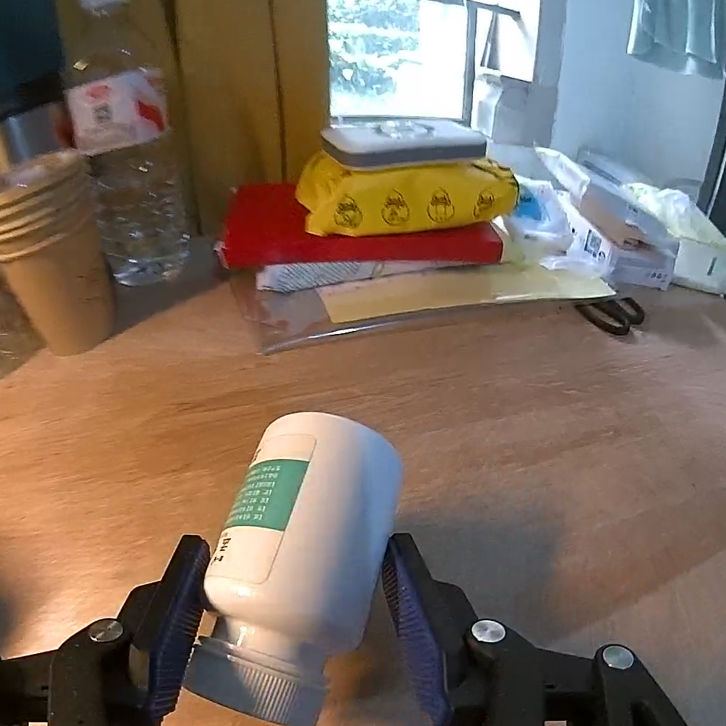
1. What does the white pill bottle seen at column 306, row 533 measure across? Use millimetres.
~39 mm
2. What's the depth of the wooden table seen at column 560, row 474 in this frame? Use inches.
~7.1 in
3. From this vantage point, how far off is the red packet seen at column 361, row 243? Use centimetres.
~25.7 cm
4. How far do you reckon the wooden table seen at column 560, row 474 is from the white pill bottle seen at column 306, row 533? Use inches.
~5.6 in
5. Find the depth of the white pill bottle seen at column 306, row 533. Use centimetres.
~9.8 cm
